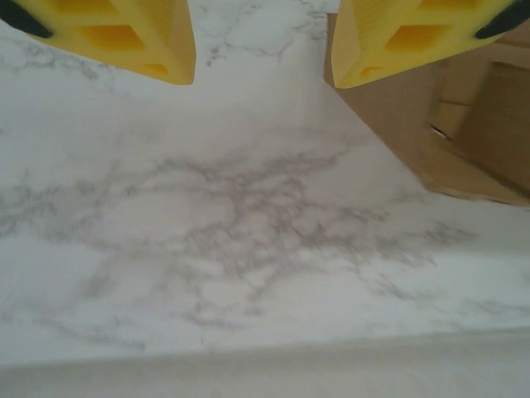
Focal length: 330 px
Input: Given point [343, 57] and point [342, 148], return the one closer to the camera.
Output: It looks like point [343, 57] is nearer.
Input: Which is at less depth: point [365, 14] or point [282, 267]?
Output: Point [365, 14] is the nearer one.
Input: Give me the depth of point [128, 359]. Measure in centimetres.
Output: Somewhere near 40.7 cm.
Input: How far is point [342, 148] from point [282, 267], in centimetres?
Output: That's roughly 14.4 cm.
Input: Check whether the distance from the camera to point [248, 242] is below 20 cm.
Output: no
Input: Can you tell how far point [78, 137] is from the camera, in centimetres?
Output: Its depth is about 26.2 cm.
